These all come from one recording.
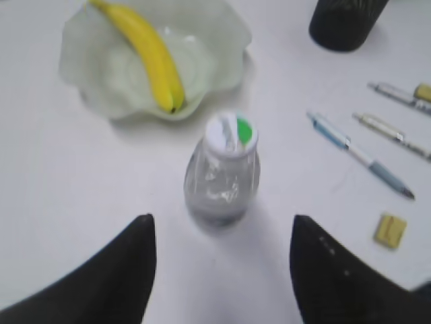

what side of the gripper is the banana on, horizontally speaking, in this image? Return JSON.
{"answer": "left"}
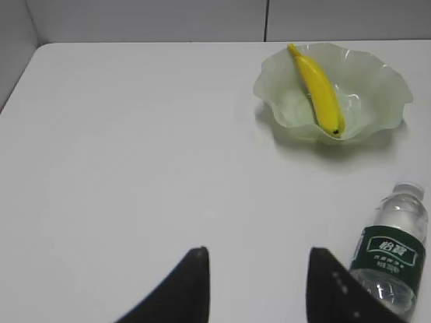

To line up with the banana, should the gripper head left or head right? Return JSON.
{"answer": "right"}
